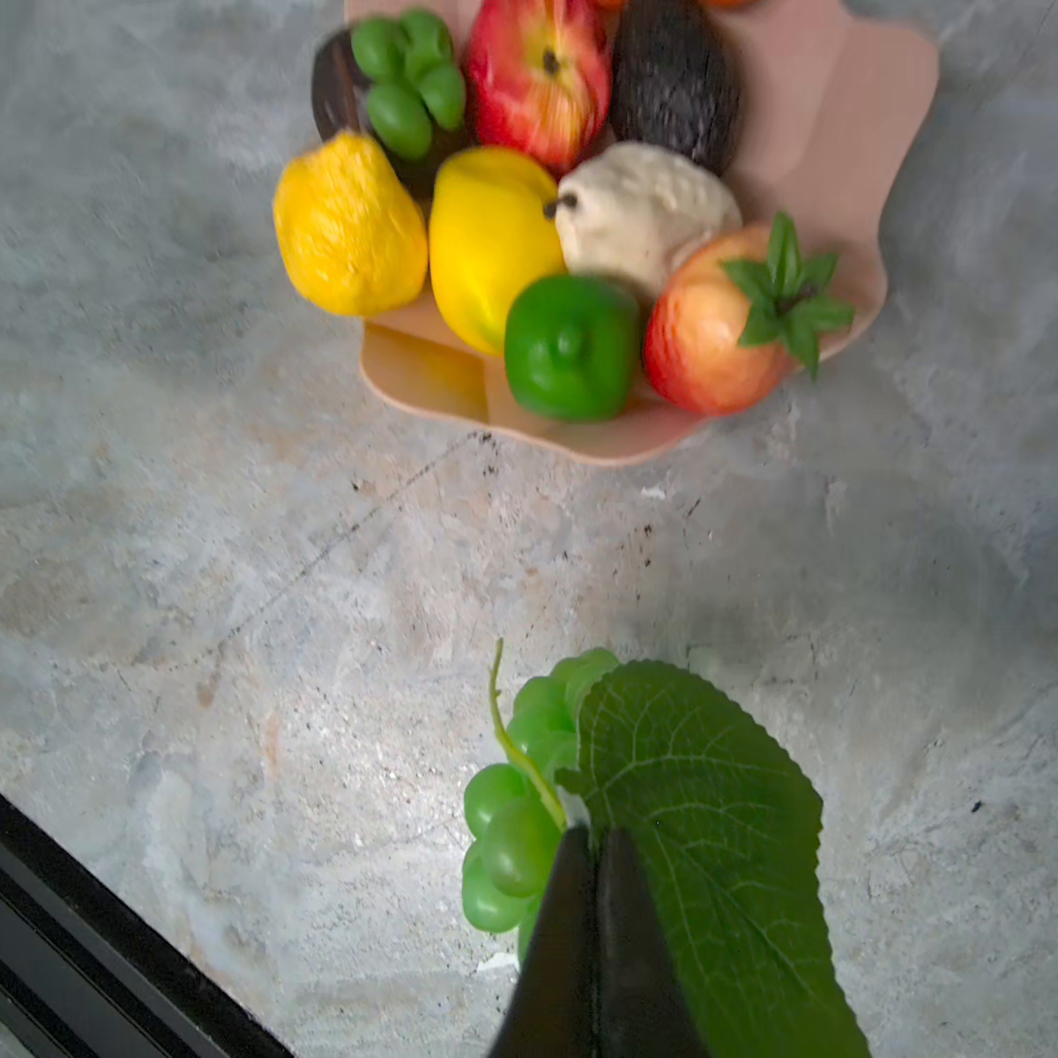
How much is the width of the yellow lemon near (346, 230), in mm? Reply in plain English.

Roughly 52 millimeters.

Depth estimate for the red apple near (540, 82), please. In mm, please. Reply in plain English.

The depth is 233 millimeters.

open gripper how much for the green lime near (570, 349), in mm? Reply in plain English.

My estimate is 46 millimeters.

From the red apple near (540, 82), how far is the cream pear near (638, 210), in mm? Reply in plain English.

They're about 75 millimeters apart.

